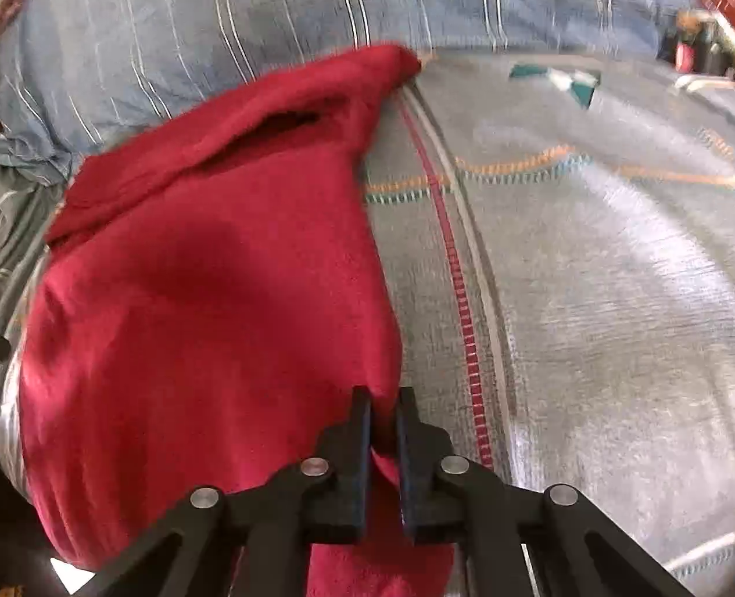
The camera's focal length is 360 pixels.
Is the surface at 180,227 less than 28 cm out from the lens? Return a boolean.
True
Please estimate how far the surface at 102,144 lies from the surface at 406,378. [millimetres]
606 mm
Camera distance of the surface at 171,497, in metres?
0.120 m
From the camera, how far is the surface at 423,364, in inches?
5.5 in
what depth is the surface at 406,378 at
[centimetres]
14.0 cm
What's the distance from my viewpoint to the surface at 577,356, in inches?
4.8 in
